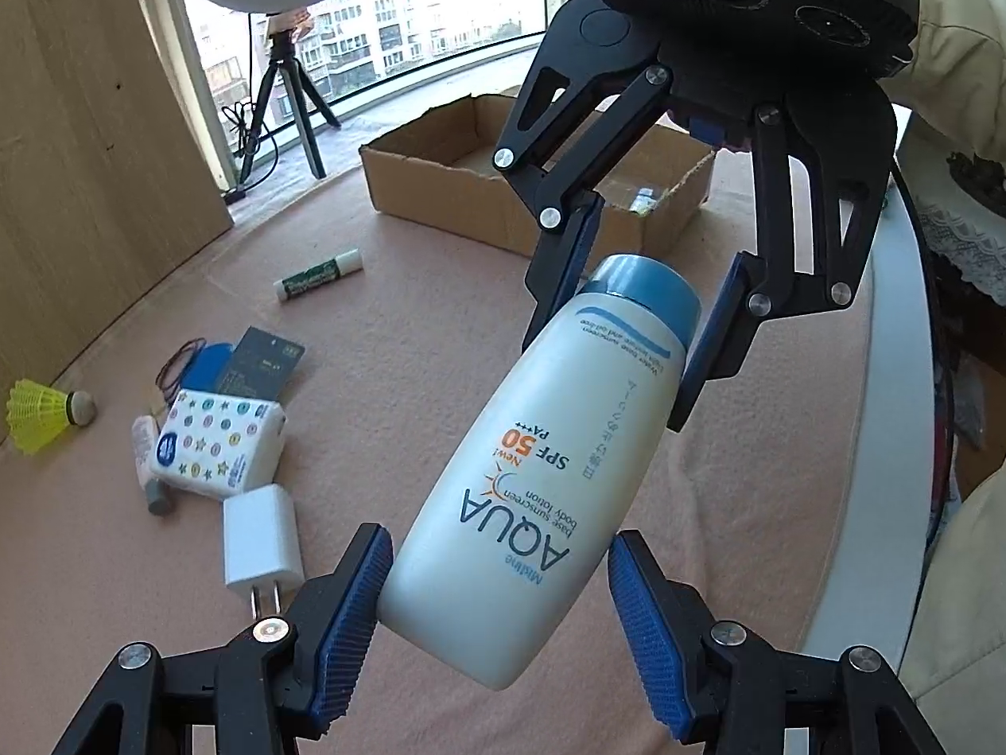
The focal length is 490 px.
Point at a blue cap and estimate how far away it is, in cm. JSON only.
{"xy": [637, 278], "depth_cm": 14.4}
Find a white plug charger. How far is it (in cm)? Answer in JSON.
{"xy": [261, 532], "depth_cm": 20.1}
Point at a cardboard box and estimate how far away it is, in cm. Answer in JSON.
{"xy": [429, 169], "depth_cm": 32.9}
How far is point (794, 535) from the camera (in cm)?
20.1
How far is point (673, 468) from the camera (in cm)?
23.1
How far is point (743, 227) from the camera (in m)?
0.360
